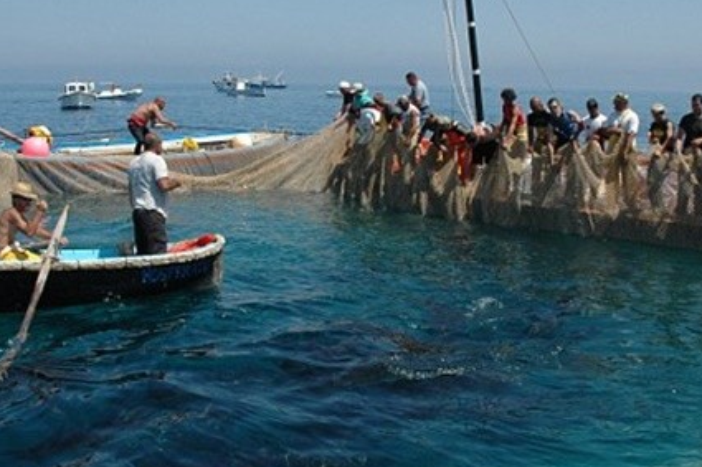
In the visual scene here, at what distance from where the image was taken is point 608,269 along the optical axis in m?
16.4

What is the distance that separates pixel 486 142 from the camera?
20.7 metres

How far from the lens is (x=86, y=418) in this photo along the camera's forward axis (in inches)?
350

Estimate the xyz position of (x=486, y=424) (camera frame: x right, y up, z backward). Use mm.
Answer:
(1328, -1879, -9172)

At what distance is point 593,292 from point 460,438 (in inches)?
260

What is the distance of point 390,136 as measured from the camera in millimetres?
22351

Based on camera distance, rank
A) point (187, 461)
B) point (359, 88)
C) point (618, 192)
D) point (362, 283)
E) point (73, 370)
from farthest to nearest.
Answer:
point (359, 88) → point (618, 192) → point (362, 283) → point (73, 370) → point (187, 461)

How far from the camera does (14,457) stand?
26.3 feet

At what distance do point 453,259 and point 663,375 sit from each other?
21.9 feet

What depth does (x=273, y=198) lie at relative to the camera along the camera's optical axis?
957 inches

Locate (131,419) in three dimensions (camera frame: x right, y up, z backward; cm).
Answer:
(-210, -178, -889)

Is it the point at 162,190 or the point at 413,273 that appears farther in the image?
the point at 413,273

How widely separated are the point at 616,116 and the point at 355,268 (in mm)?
6740

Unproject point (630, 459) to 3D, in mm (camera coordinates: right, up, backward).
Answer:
(2508, -2034, -8421)

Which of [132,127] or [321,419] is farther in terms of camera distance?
[132,127]

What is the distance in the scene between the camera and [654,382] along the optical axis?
10562 millimetres

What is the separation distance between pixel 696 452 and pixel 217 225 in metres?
14.0

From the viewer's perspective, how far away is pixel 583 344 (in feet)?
39.4

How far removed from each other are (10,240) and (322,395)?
5.26 meters

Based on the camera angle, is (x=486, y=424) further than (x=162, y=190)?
No

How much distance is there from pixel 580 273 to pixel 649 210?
9.99 feet

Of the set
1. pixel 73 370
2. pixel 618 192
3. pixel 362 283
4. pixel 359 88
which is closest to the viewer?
pixel 73 370

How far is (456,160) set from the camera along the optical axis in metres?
21.1
